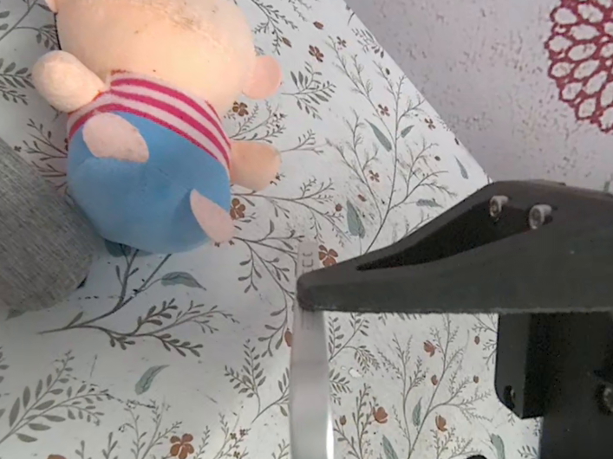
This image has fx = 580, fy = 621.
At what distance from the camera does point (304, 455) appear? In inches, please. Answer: 3.8 in.
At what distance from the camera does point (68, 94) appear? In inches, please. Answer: 12.5 in.
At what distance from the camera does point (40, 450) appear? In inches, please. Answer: 10.1 in.
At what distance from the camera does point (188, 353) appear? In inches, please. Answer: 12.6 in.
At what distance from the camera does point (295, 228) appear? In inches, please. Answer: 16.3 in.
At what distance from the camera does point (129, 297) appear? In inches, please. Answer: 12.6 in.
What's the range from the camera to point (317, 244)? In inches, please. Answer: 16.4 in.
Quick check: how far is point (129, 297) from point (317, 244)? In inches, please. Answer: 5.6 in.
